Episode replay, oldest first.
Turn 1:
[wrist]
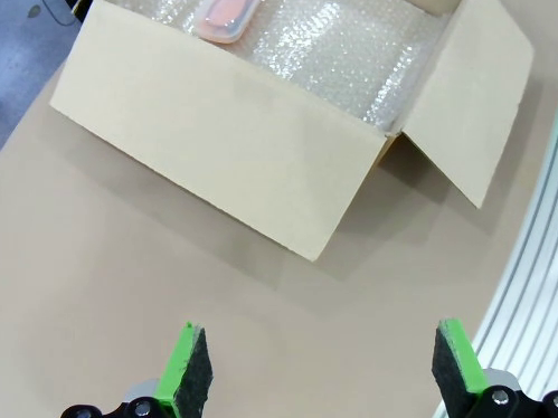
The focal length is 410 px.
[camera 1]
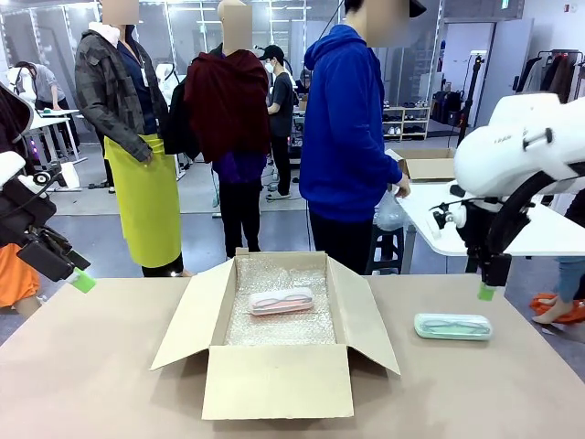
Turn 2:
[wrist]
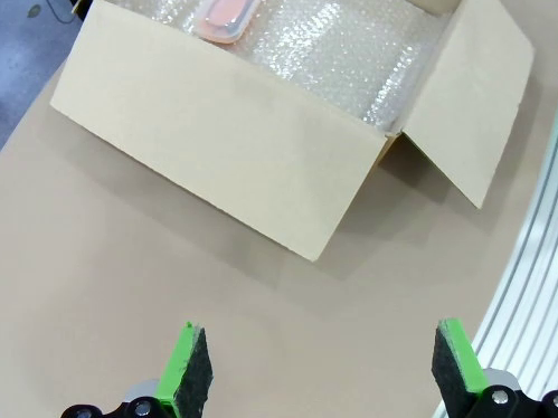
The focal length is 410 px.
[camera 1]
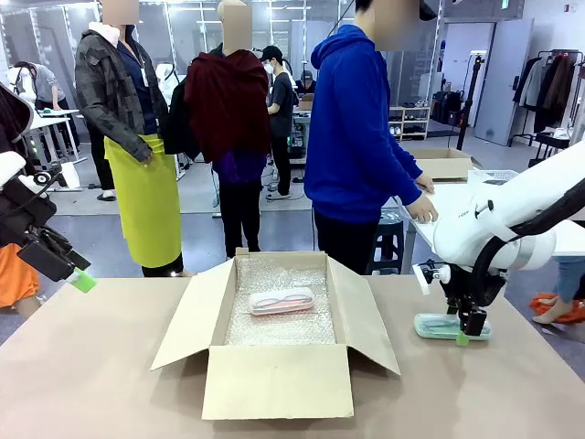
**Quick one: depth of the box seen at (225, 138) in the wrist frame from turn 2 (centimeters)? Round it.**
36 centimetres

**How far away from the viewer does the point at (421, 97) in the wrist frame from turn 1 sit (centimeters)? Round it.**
33 centimetres

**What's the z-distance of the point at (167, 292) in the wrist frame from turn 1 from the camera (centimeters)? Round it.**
40 centimetres

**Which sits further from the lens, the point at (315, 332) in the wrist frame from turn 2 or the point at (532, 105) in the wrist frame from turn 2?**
The point at (532, 105) in the wrist frame from turn 2

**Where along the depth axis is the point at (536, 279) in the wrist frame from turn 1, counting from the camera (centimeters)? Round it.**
54 centimetres

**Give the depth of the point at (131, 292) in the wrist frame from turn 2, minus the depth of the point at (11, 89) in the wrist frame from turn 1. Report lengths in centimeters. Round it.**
-106 centimetres

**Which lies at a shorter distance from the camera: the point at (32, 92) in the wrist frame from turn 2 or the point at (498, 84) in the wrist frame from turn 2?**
The point at (498, 84) in the wrist frame from turn 2

